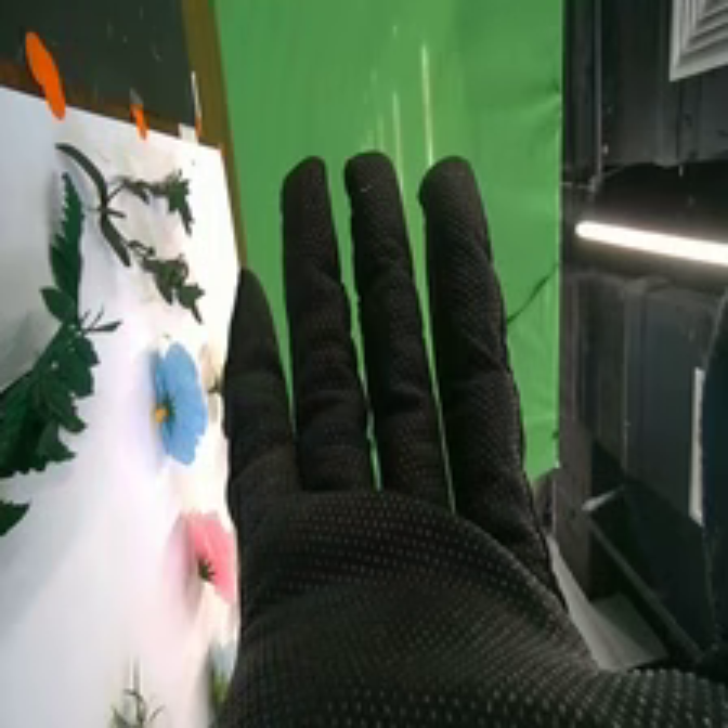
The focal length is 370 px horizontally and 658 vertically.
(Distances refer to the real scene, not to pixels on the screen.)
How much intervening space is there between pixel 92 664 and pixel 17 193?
0.437ft

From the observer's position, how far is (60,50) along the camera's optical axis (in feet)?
0.680

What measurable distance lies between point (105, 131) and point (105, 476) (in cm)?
12.8

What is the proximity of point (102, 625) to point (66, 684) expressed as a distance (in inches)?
0.99

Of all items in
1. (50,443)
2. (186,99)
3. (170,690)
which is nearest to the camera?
(50,443)

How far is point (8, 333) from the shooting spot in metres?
0.158

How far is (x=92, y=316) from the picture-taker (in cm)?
21.2

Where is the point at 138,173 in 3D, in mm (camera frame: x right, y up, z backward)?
(-174, 80, -276)

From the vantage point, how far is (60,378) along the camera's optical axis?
0.556 feet

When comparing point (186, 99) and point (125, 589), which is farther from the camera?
point (186, 99)

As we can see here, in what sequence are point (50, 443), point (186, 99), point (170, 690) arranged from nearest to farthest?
point (50, 443) < point (170, 690) < point (186, 99)

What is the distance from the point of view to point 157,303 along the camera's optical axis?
0.933ft

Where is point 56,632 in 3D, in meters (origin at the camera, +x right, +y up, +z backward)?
(-0.142, -0.070, -0.167)

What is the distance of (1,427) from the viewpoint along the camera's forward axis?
0.142 m

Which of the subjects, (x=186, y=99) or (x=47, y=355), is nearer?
(x=47, y=355)

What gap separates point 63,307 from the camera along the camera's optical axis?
0.591 feet

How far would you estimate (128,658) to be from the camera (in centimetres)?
20.9

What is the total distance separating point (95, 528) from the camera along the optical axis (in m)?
0.197

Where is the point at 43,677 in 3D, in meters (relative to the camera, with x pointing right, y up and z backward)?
(-0.141, -0.077, -0.159)

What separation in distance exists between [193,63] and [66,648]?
365 millimetres

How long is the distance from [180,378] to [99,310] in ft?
0.207

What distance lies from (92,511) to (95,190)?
111 millimetres

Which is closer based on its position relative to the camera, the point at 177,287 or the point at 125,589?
the point at 125,589
